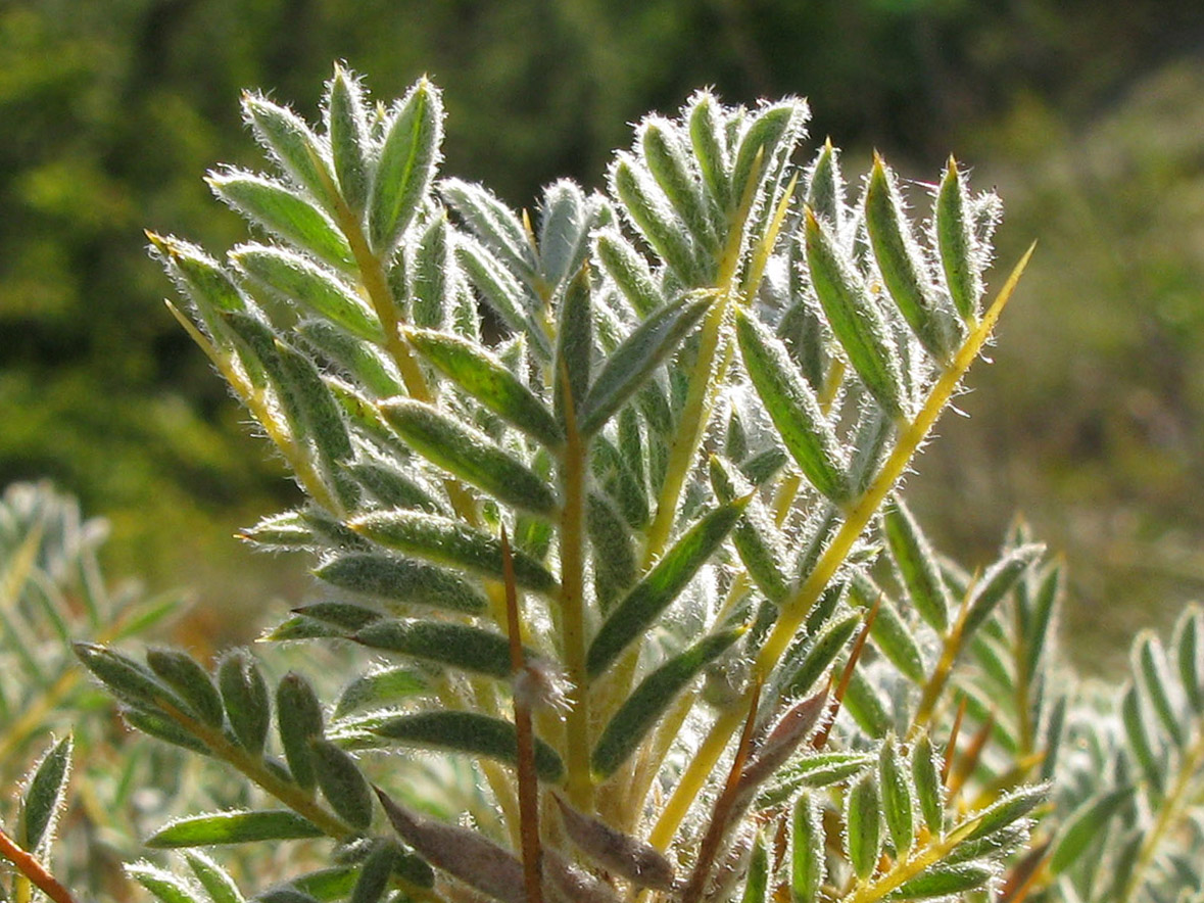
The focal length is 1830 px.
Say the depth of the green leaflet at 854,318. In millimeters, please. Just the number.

98

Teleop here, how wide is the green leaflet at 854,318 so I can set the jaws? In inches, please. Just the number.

0.1

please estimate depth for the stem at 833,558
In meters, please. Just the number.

0.097

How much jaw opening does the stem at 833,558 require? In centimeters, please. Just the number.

0.1

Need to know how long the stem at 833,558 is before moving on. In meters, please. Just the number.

0.038

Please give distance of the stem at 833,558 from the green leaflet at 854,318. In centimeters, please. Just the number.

1.3

